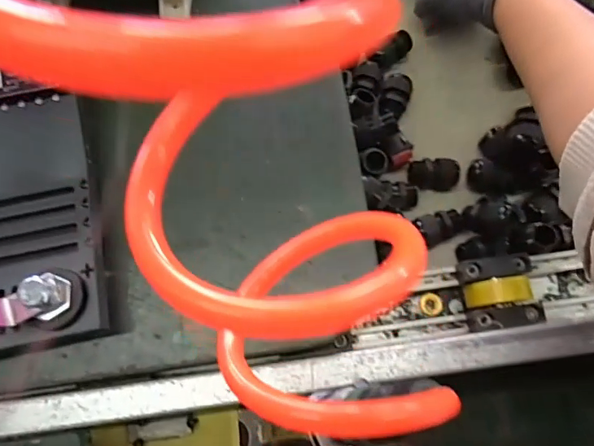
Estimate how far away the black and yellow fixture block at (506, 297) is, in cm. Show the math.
Edges: (467, 323), (544, 309)
Actual size ~ 6.0 cm
Size in the image = sqrt((544 - 467)**2 + (323 - 309)**2) = 78 px
Focal length ~ 470 px
Distance from the camera = focal length * actual size / size in the image = 470 * 6.0 / 78 = 36.2 cm
